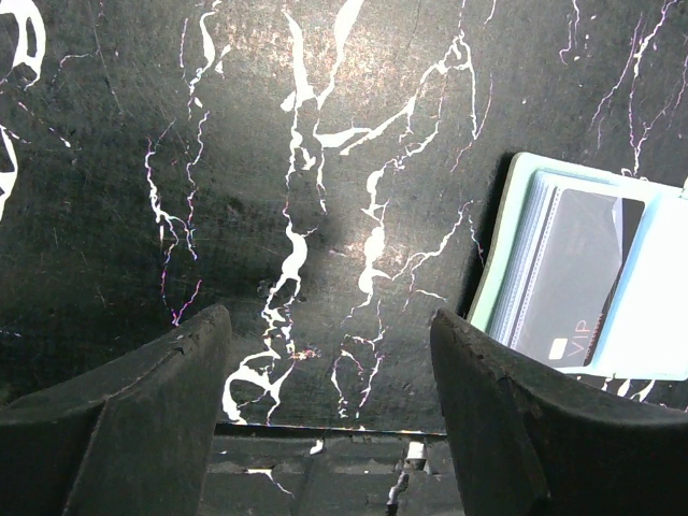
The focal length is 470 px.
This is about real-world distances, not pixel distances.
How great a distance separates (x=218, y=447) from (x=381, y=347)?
86mm

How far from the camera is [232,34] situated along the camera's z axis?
158 mm

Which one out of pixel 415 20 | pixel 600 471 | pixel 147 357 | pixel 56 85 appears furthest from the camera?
pixel 415 20

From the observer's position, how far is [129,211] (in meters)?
0.165

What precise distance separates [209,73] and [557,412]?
0.485ft

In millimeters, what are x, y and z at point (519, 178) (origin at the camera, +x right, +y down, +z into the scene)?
(75, -34, 201)

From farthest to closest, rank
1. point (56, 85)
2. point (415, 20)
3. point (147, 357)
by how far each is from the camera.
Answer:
point (415, 20) → point (56, 85) → point (147, 357)

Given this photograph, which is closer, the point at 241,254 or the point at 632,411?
the point at 632,411

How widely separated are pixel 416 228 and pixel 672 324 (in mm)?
161

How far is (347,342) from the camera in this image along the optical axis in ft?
0.677

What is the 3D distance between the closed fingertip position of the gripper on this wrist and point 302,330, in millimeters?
52

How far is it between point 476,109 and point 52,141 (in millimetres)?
158

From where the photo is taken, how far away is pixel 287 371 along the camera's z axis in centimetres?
20.2

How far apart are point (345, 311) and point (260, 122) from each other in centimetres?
8.5

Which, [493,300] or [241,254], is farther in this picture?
[493,300]

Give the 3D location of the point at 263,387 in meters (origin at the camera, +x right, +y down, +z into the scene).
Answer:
(-0.035, 0.056, 0.201)

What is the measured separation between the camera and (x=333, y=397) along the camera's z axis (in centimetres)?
21.3

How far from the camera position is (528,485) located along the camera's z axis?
7.5cm

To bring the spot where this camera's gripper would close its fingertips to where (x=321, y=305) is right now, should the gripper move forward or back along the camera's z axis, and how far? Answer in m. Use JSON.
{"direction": "forward", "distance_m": 0.048}

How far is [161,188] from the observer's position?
16.6cm

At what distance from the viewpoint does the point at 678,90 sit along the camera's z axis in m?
0.218

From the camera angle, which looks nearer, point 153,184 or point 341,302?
point 153,184

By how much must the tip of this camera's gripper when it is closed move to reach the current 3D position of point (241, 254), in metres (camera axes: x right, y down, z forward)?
(-0.035, -0.021, 0.032)

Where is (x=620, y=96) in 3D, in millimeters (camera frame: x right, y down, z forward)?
(124, -73, 210)

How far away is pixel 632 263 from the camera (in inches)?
8.94

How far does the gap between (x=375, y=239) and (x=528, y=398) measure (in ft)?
0.405

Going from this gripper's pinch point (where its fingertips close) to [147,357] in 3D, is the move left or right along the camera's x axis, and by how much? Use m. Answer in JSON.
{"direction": "left", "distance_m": 0.037}
